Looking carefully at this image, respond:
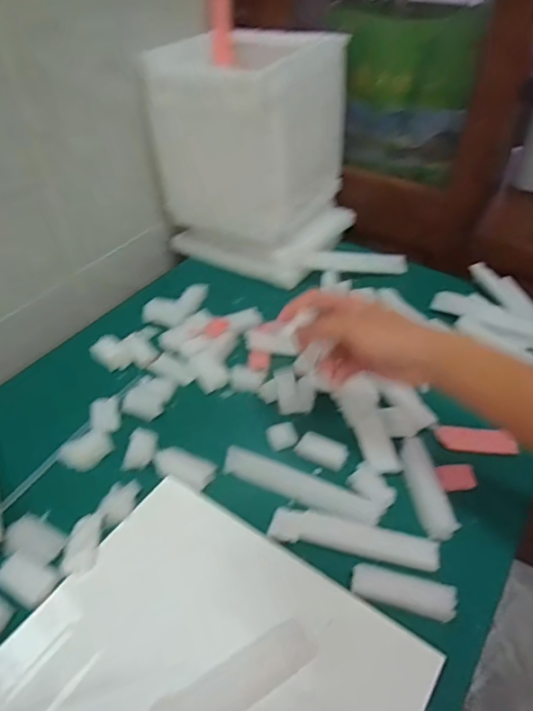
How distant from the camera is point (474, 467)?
51.8cm

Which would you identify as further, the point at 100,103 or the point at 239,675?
the point at 100,103

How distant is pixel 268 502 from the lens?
1.638 ft

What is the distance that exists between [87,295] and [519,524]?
0.622m

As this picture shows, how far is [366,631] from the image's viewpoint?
1.317ft

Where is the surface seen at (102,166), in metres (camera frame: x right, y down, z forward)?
(-0.231, -0.266, 0.707)

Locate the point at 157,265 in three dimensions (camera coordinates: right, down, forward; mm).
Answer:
(-179, -147, 824)

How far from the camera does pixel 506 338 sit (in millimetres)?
654

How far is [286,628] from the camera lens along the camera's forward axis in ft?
1.305

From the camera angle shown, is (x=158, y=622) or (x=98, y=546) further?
(x=98, y=546)

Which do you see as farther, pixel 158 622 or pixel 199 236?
pixel 199 236

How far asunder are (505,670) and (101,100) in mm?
1252

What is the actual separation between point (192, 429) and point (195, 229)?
1.154 ft

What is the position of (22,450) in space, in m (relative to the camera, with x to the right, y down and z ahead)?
(-0.288, 0.112, 0.594)

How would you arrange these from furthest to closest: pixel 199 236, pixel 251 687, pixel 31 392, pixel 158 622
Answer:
pixel 199 236
pixel 31 392
pixel 158 622
pixel 251 687

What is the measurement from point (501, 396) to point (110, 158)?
0.605 metres

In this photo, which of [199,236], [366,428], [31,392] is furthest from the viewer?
[199,236]

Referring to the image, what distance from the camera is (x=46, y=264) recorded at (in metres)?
0.677

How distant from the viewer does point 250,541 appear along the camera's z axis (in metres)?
0.460

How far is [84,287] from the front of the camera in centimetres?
73.3

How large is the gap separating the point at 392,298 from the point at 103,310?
0.428 m

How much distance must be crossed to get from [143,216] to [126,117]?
14.0 centimetres

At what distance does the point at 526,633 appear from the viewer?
1068 millimetres
